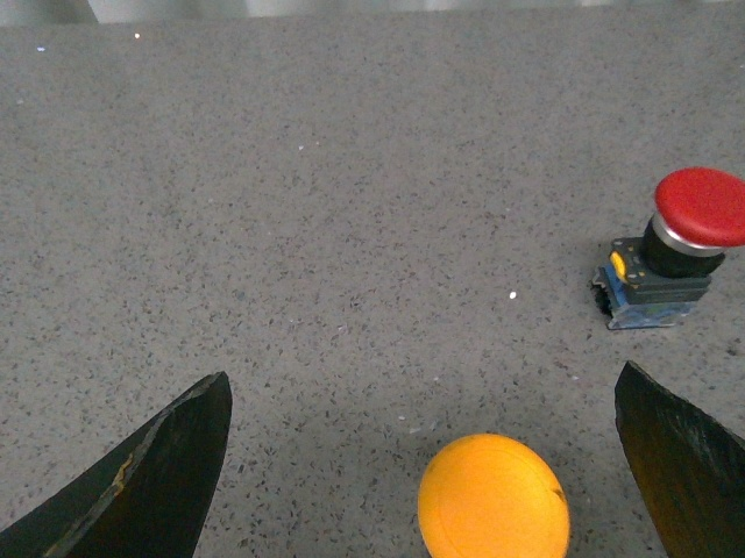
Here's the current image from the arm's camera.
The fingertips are 108 millimetres off the tabletop.
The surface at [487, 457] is 75 millimetres above the tabletop.
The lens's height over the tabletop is 202 millimetres.
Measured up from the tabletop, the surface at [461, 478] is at 74 millimetres.
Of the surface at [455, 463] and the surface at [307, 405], the surface at [455, 463] is higher.
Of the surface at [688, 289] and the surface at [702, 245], the surface at [688, 289] is lower.
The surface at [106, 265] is 0 millimetres above the tabletop.
